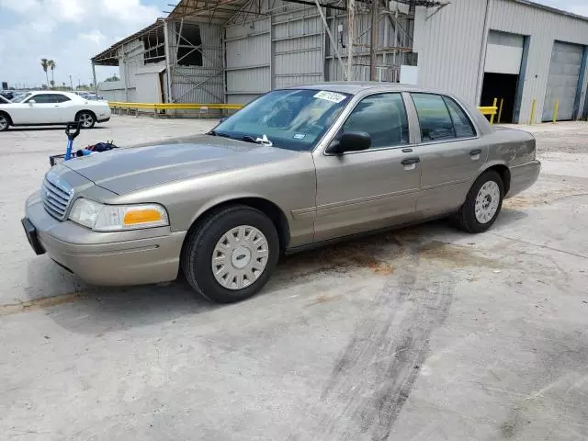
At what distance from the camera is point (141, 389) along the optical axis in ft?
8.16

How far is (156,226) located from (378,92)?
2304 mm

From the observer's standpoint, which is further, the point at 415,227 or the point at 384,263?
the point at 415,227

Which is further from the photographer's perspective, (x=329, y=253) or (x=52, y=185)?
(x=329, y=253)

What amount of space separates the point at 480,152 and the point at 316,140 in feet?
6.82

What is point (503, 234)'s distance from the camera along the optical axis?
526cm

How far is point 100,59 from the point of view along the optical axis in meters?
38.2

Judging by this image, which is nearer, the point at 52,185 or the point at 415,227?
the point at 52,185

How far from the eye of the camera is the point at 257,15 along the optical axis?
24.8 meters

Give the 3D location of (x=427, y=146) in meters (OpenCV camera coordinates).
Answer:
(1.23, -0.68, 4.39)

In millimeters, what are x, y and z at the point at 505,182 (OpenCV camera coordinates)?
(2384, -429, 5355)

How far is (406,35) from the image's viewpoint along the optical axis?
18.0m

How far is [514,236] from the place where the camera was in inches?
204

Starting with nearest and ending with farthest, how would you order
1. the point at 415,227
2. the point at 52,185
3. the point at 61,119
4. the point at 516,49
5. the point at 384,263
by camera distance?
the point at 52,185
the point at 384,263
the point at 415,227
the point at 61,119
the point at 516,49

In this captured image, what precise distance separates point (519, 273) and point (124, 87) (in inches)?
1421

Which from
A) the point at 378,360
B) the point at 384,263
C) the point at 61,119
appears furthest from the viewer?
the point at 61,119

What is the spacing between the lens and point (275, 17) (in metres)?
23.8

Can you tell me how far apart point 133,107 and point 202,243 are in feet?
86.8

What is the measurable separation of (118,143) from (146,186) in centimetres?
1089

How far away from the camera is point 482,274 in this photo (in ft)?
13.5

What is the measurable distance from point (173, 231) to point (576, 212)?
5445mm

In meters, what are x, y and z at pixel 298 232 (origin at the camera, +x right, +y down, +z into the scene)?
(0.03, 0.10, 3.66)

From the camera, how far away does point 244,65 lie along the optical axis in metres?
26.8
